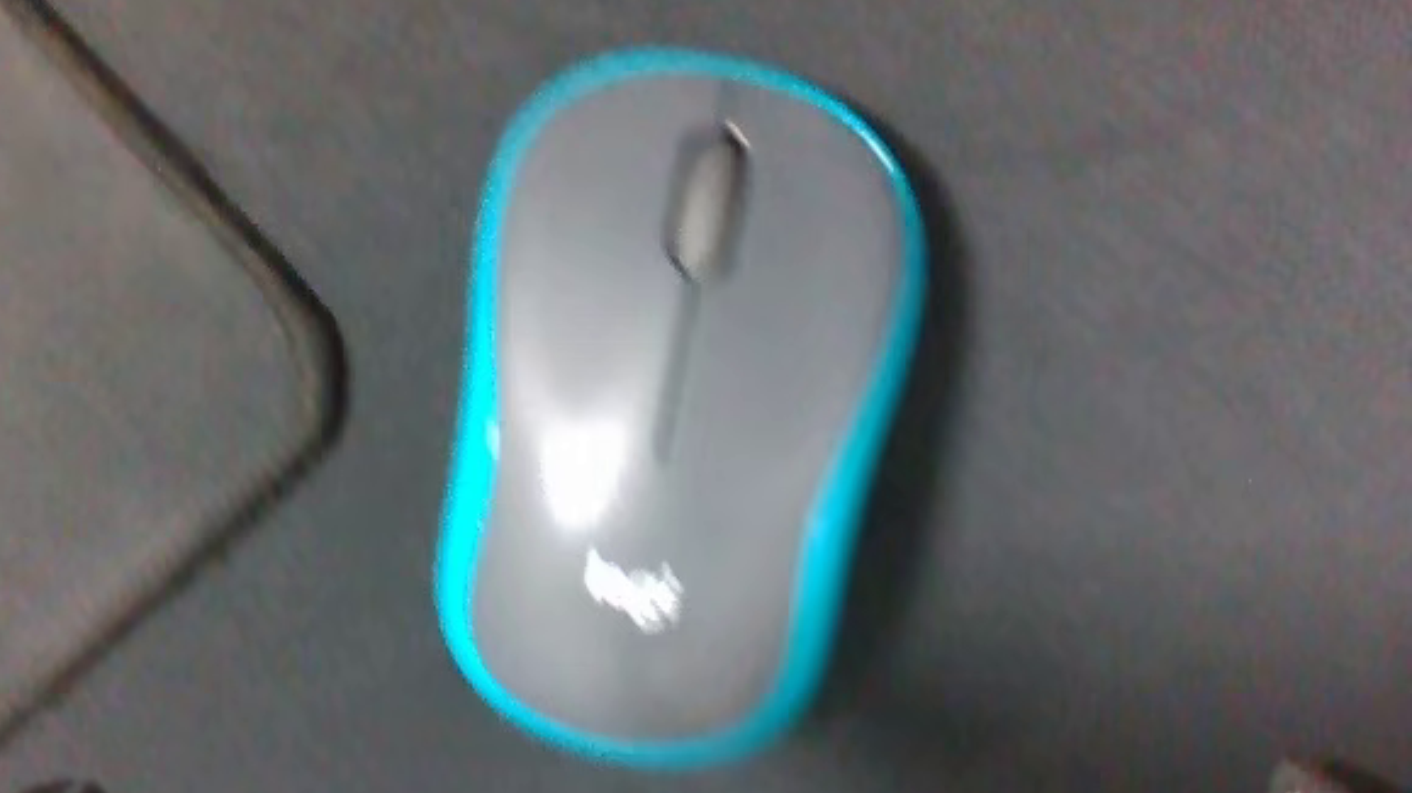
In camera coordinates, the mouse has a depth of 0.191 metres.
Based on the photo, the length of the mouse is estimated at 0.099 metres.
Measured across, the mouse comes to 0.058 metres.
